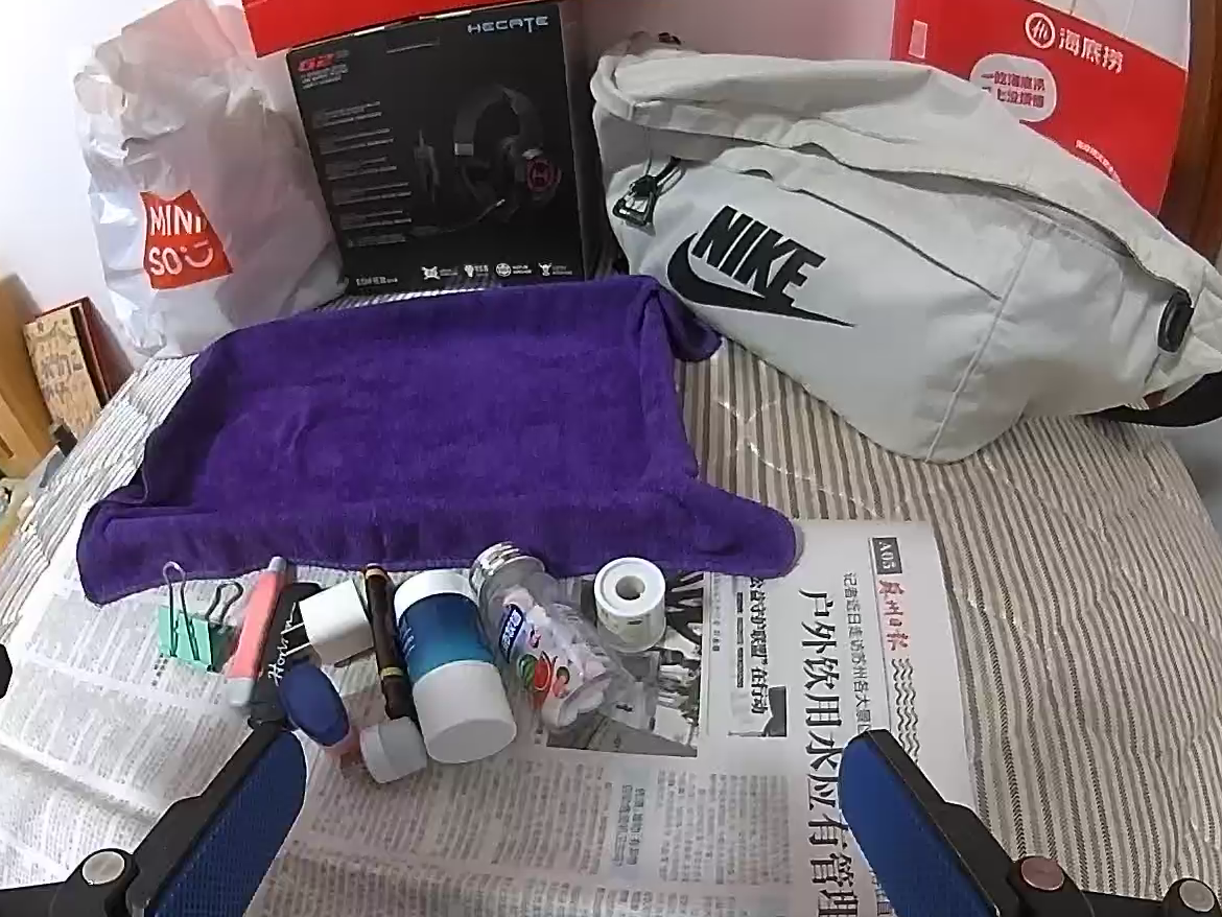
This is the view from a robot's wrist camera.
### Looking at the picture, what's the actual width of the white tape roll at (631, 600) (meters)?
About 0.028 m.

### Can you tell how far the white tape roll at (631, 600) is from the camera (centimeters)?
It's about 26.7 cm away.

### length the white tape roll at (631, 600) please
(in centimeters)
I'd put the white tape roll at (631, 600) at 4.1 cm.

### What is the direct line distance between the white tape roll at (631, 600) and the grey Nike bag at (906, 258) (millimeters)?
Close to 215 mm.

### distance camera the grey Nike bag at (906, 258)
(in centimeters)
The camera is 26.2 cm from the grey Nike bag at (906, 258).

